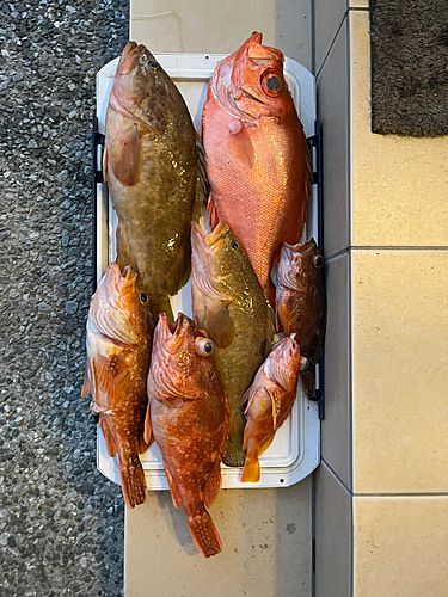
> Let me check the distance from the white plastic cooler @ (304, 416) to point (67, 67).
Roughly 57.2 cm.
> Straight-line distance, point (354, 159) to point (41, 343)?
Roughly 47.5 cm.
> Which has the larger distance to the camera, point (391, 318) or point (67, 67)?
Point (67, 67).
> What depth would a depth sensor at the camera report for point (354, 159)?
Roughly 76.9 cm.
> Give me the range from the camera to the white plastic cooler.
Roughly 86.7 cm.
> Estimate depth: point (41, 343).
Roughly 91.7 cm.
